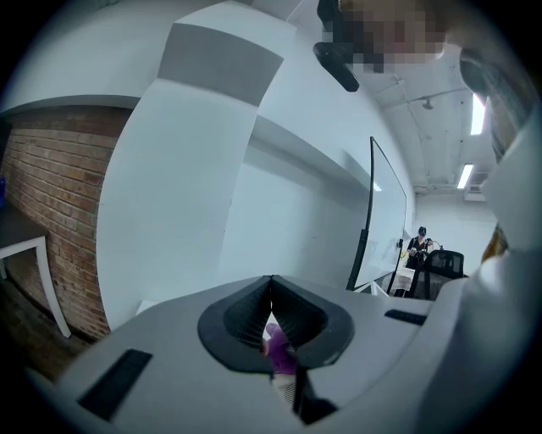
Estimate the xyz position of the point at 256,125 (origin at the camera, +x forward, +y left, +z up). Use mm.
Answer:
(484, 62, 387)

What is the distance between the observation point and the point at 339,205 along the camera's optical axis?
0.891 metres

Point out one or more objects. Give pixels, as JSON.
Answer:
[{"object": "keypad", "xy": [287, 391]}, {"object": "cloth", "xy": [279, 347]}]

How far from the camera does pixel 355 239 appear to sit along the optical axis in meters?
1.052

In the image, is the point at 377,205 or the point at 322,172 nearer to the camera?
the point at 377,205

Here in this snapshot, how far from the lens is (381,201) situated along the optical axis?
0.649m

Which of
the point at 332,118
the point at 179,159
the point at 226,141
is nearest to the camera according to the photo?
the point at 179,159

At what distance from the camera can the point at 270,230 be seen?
2.154ft

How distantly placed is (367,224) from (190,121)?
85.9 centimetres

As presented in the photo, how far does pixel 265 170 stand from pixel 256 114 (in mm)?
271

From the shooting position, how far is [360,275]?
56.4 centimetres

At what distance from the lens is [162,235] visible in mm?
293

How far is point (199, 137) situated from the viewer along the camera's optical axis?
31.8 cm

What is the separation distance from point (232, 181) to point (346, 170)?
0.672 metres

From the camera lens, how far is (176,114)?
276 mm

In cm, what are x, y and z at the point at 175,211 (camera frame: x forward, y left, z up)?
(30.7, 26.3, 1.1)

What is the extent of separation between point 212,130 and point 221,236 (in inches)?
12.82

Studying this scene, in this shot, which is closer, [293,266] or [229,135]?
[229,135]
